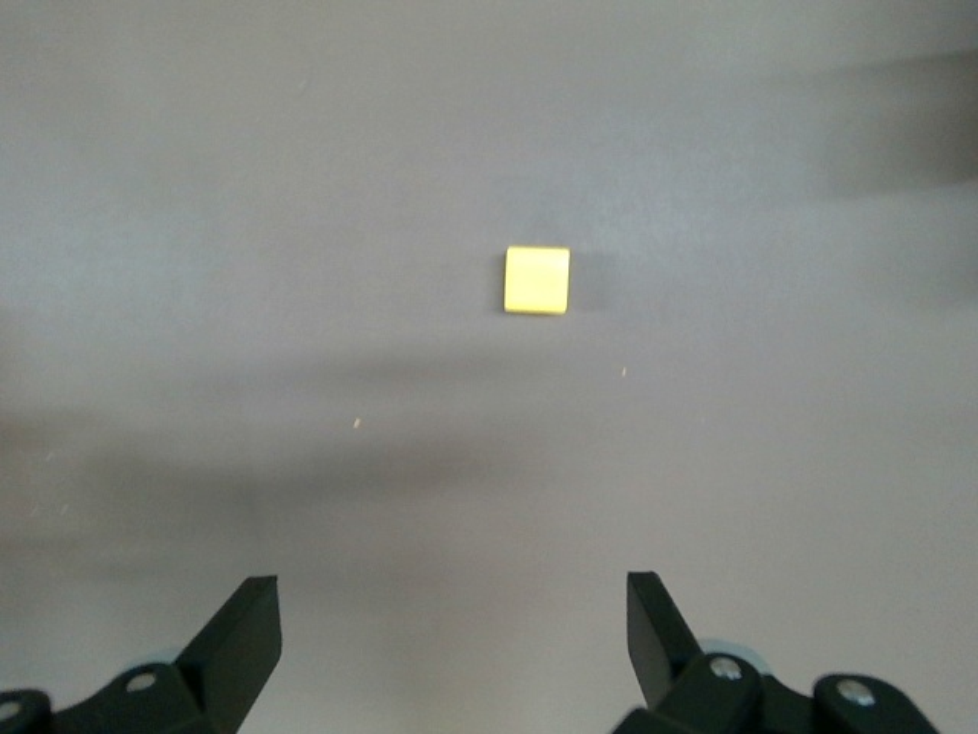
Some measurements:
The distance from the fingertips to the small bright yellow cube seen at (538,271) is 0.358 metres.
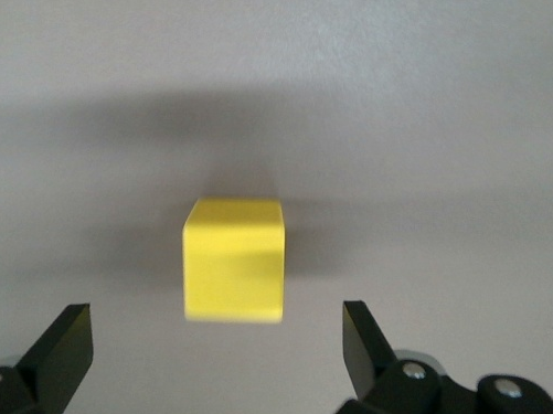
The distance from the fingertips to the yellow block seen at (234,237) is 0.042 metres.
